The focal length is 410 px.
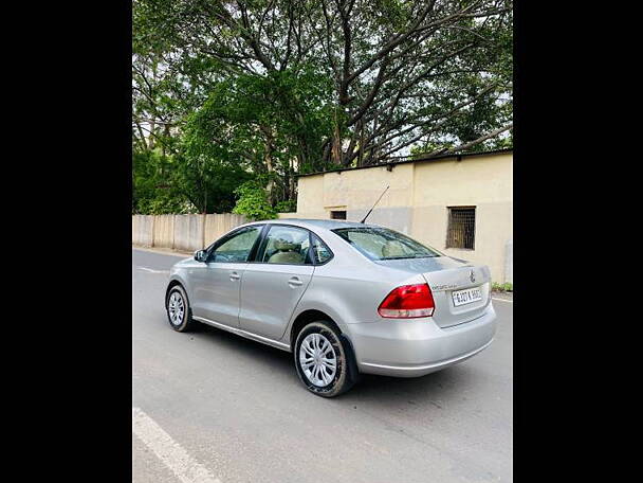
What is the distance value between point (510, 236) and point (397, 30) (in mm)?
8274

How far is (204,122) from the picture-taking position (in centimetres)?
1539

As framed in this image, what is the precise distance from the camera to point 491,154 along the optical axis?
33.3 feet

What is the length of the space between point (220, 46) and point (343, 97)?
524cm

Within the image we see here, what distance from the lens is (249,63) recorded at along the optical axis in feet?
54.4

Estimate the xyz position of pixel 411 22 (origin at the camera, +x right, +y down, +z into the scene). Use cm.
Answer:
(313, -755, 1399)

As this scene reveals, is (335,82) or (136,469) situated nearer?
(136,469)

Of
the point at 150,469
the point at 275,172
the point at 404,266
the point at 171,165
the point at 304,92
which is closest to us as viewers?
the point at 150,469

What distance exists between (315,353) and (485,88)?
16.0 meters

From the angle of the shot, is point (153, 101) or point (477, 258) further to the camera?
point (153, 101)

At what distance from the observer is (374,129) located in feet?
62.4

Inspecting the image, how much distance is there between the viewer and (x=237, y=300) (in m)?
4.34

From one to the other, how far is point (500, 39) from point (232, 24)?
29.4 feet

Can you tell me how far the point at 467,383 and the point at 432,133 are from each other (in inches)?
678

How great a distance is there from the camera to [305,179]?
15256mm

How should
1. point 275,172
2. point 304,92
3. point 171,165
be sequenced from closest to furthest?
point 304,92 → point 275,172 → point 171,165

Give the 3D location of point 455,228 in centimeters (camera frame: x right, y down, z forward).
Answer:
(368, -36, 1117)

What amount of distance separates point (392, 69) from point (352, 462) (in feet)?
56.4

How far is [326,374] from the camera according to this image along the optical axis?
3.45 metres

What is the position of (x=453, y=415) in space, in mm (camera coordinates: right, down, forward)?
(1018, 1345, 3143)

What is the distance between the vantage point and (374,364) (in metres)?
3.18

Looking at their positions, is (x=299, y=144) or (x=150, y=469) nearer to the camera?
(x=150, y=469)

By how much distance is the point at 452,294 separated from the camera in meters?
3.28
